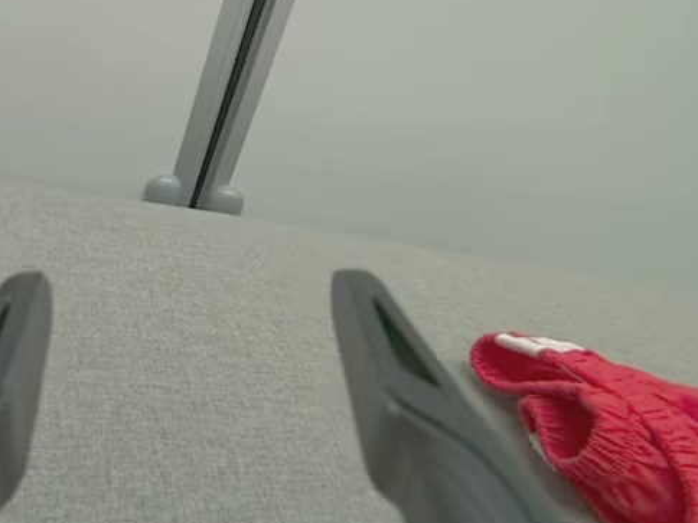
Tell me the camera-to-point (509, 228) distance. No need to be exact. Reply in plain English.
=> It's 94 centimeters away.
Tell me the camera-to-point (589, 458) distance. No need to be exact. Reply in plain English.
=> It's 29 centimeters away.
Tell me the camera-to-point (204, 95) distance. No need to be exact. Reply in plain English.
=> It's 70 centimeters away.
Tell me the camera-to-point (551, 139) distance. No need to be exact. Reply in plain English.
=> It's 88 centimeters away.
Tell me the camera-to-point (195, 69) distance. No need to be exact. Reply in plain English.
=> It's 68 centimeters away.
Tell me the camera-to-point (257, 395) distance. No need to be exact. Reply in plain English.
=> It's 28 centimeters away.
